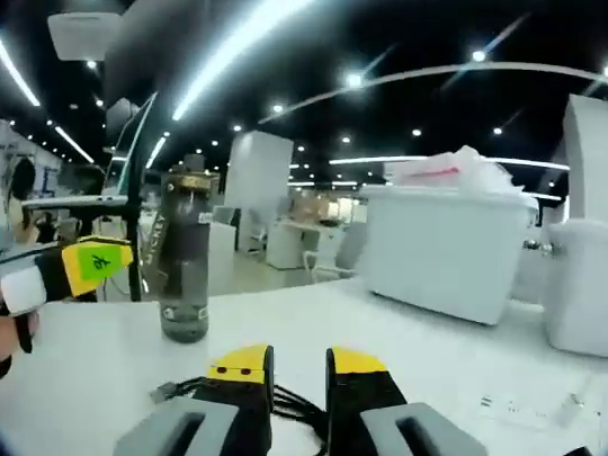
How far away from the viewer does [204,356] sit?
0.250m

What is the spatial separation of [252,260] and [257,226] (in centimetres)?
81.9

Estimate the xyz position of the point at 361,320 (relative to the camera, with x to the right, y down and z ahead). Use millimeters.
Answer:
(111, 177, 423)

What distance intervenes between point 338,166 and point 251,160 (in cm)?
204.8

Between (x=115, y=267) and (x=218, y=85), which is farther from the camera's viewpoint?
(x=218, y=85)

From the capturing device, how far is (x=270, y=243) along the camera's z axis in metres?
3.774

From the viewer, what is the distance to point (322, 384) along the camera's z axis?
22.8cm

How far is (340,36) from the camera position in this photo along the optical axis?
204.5 cm

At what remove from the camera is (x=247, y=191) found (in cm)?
463.6

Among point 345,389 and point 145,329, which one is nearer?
point 345,389

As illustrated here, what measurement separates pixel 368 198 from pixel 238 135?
16.343ft

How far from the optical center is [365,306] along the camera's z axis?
49.7cm

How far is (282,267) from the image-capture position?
3.718 metres

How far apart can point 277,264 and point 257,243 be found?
1.012 m

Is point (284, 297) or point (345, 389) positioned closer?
point (345, 389)

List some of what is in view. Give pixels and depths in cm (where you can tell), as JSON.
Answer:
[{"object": "monitor stand", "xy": [133, 243]}, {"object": "white desktop", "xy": [94, 377]}, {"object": "bottle", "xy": [184, 266], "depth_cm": 25.7}, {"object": "black data cable", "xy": [294, 408]}]

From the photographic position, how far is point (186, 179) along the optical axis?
250 mm

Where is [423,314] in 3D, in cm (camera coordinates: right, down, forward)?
(26.7, 19.2, 45.7)
